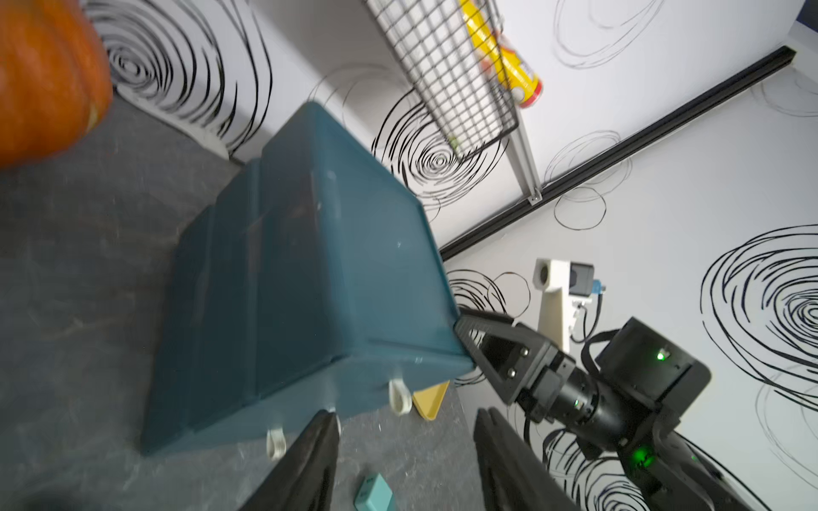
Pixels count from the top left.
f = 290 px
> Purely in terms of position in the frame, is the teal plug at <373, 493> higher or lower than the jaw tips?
lower
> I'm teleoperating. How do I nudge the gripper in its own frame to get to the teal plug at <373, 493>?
left 40 mm, down 316 mm and forward 131 mm
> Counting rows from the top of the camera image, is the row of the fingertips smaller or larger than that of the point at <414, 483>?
smaller
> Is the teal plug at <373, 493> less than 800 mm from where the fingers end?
yes
